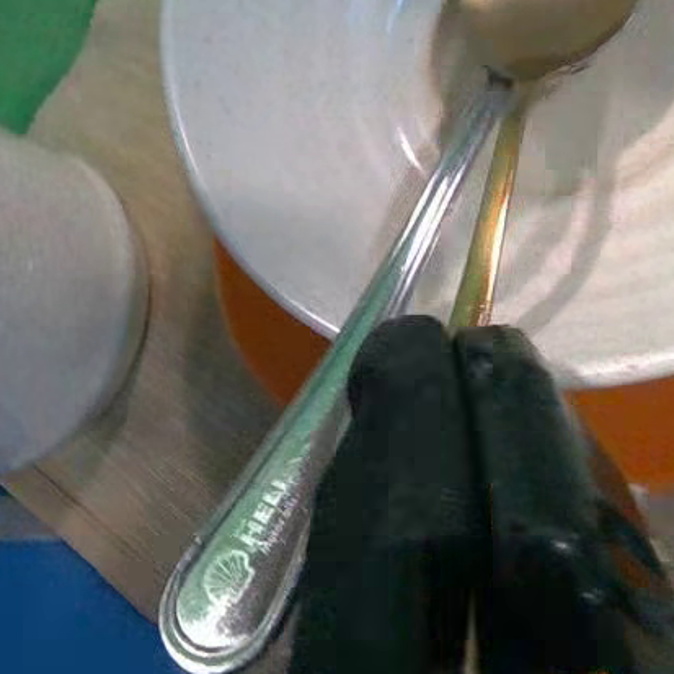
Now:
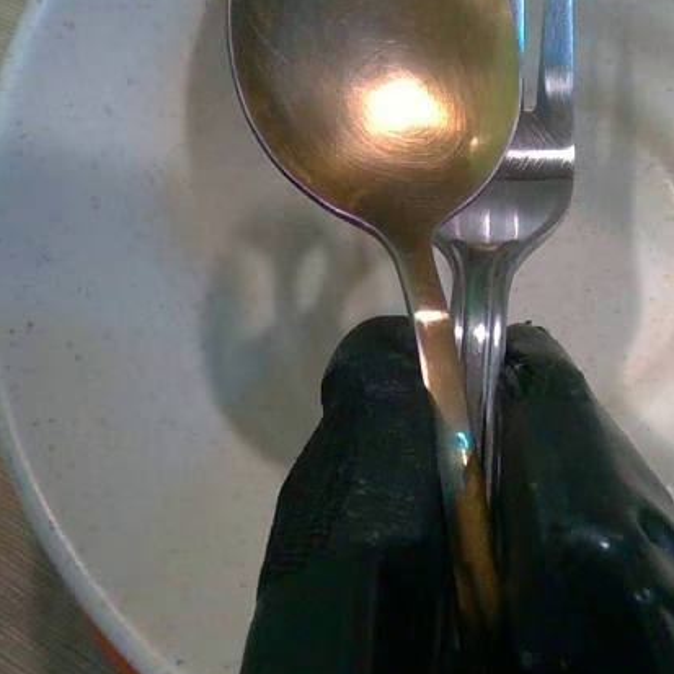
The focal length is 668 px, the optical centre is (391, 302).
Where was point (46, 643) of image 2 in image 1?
[198, 391]
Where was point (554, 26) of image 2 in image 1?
out of view
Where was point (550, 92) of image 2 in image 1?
out of view
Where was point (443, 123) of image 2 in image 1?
out of view
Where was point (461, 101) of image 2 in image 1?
out of view
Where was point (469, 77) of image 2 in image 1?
out of view
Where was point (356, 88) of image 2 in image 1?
out of view
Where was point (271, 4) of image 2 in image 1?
out of view
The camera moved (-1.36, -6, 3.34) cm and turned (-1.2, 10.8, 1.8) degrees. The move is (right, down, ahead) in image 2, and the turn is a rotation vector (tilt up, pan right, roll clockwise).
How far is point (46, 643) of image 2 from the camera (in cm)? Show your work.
Same point in image 1: (198, 391)
Lens distortion: small
Corrected for the turn = (198, 391) rotated by (1.2, -10.8, -1.8) degrees = (56, 392)
Disparity in y = 392 - 643 = -251 px
Pixels from centre = 392 - 302 = 90 px
Depth = (focal length · move down - pixels from centre · move ahead) / disparity = (668 · (-6) - 90 · 3.34) / (-251) = (-4008 - 300.6) / (-251) = -4308.6 / (-251) = 17.2 cm
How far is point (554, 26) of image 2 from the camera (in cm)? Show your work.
Same point in image 1: out of view, so can't triangulate
Depth ≈ 10.8 cm
